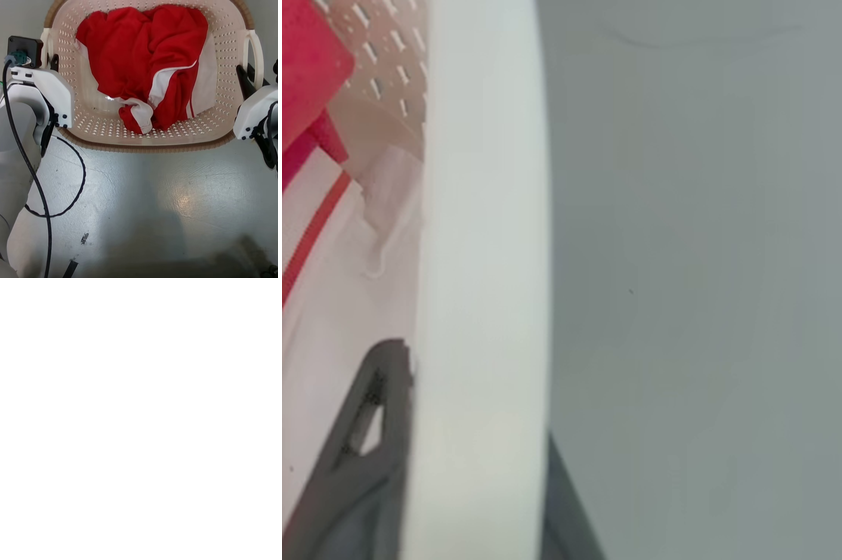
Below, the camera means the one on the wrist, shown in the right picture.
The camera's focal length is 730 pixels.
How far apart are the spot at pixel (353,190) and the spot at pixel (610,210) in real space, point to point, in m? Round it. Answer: 0.09m
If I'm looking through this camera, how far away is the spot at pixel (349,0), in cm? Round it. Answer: Depth: 14cm.
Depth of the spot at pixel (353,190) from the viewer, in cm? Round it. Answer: Estimated at 15cm.
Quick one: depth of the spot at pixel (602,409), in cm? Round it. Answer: The spot at pixel (602,409) sits about 22cm away.
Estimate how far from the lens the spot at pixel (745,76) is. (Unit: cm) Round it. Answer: Depth: 22cm.
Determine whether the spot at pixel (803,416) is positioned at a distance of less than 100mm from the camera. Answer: No
